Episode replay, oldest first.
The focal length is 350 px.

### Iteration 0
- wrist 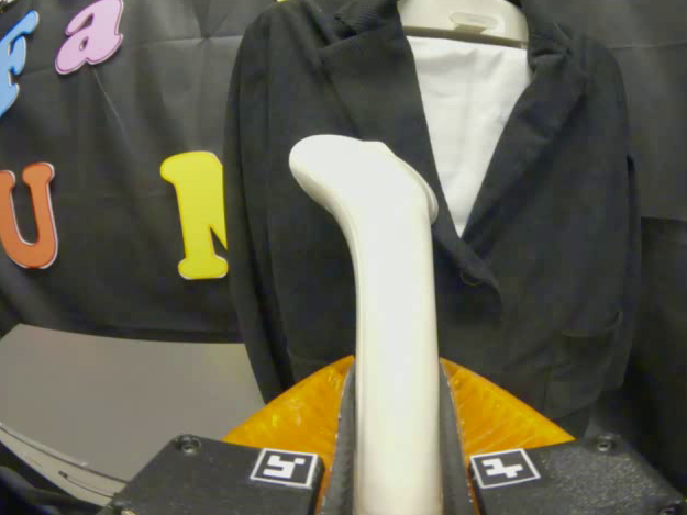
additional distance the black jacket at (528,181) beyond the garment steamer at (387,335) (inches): 5.7

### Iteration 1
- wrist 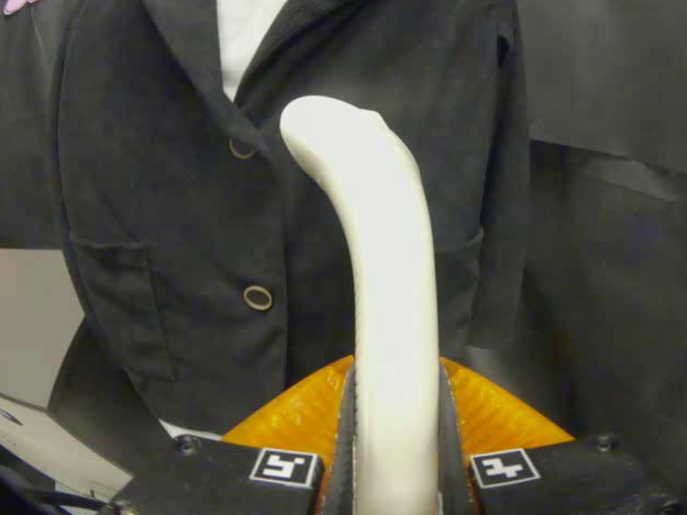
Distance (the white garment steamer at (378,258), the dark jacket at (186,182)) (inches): 6.8
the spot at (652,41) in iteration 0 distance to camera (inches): 13.4
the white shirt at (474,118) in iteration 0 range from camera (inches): 10.2
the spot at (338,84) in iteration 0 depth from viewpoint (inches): 9.2
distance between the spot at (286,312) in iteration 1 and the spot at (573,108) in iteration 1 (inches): 20.8
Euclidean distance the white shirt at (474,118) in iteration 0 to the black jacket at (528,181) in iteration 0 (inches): 3.1
